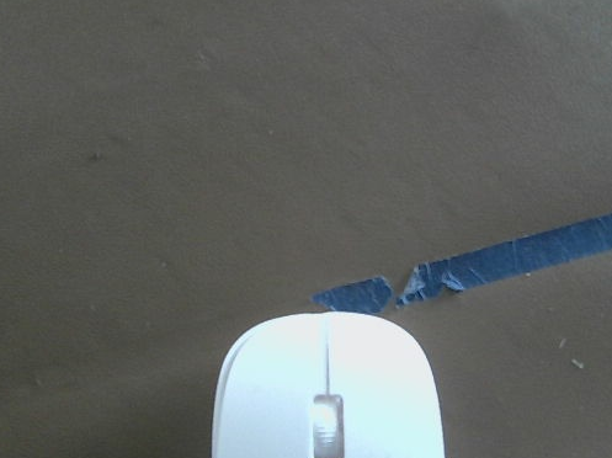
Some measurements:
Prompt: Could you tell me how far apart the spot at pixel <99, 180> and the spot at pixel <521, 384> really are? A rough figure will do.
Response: 13 cm

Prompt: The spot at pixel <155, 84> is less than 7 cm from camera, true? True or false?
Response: False

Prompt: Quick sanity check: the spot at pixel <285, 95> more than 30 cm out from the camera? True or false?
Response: False

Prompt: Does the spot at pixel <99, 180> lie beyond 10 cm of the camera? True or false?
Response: True

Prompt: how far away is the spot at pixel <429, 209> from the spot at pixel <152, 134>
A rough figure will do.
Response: 8 cm

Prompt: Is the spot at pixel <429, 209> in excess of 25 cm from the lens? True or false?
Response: False

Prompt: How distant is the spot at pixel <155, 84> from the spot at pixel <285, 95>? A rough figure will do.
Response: 4 cm

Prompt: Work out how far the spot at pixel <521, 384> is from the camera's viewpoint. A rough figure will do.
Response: 16 cm

